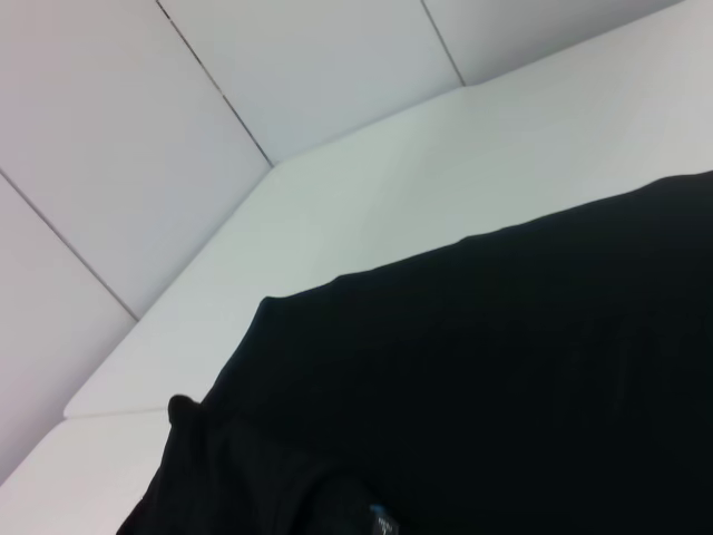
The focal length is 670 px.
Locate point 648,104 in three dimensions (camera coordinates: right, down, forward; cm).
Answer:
(27.4, -15.9, 65.4)

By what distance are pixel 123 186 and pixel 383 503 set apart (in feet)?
2.430

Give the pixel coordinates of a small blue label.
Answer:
[381, 519]

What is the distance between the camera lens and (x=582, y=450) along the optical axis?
0.374 meters

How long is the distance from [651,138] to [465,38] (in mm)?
432

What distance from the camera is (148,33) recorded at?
106.8 centimetres

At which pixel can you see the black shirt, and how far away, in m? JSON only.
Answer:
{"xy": [490, 390], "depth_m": 0.453}

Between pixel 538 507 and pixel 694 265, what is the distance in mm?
195

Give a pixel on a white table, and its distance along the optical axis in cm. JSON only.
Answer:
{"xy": [368, 213], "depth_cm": 82.1}

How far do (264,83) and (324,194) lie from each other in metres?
0.284

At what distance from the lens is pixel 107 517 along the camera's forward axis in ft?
1.967

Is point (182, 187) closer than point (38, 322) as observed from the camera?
No

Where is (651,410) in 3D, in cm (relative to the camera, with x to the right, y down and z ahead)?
(15.6, 7.7, 37.0)

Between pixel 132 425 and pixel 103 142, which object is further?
pixel 103 142

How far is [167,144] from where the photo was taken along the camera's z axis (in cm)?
107.4

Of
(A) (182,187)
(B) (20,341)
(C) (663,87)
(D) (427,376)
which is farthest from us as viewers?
(A) (182,187)

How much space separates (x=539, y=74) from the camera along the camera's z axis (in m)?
0.884

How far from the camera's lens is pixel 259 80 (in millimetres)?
1131

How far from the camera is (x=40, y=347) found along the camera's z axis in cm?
89.4

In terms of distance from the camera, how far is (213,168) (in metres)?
1.138
